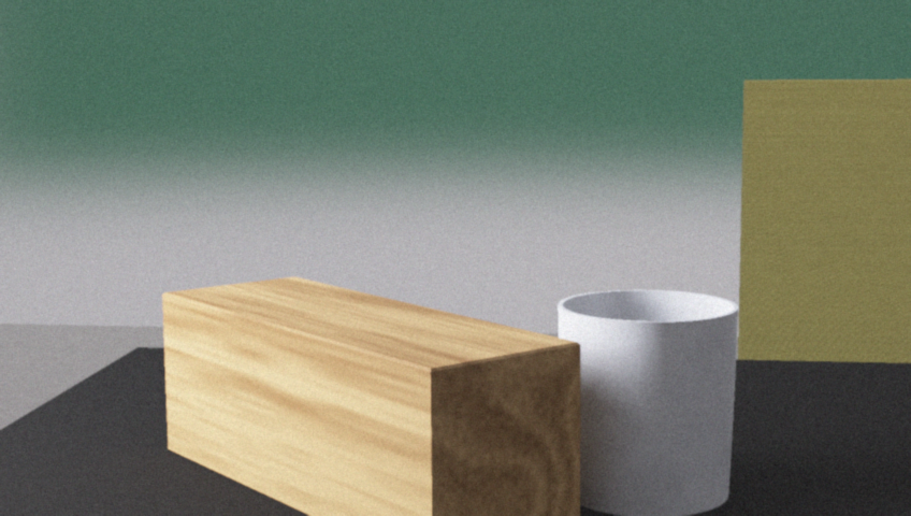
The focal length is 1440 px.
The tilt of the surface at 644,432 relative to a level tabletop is 88°.
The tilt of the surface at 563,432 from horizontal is 90°.
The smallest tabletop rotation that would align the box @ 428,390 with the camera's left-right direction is 52°.
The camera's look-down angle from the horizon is 8°.
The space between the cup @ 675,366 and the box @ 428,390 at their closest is 16 millimetres.
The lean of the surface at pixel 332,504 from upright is 0°.
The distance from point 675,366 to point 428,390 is 88 millimetres.
